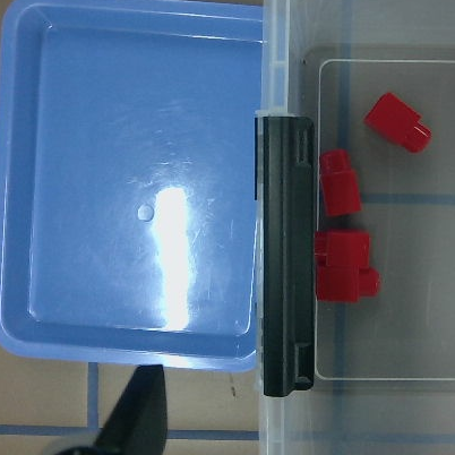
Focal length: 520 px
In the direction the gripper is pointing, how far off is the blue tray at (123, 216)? 34.2 cm
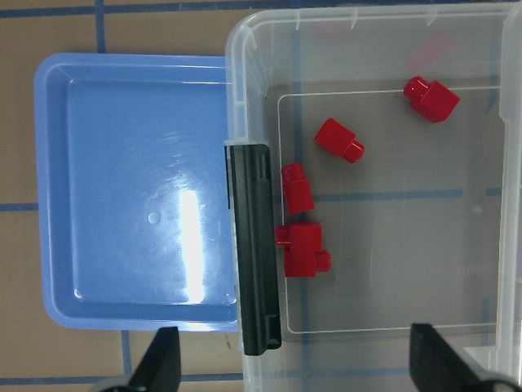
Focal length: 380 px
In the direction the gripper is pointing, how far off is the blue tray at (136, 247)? 32.5 cm
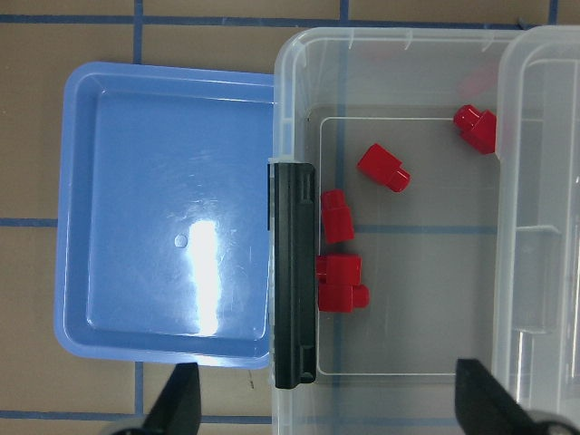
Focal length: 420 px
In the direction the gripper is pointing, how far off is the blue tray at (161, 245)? 33.9 cm
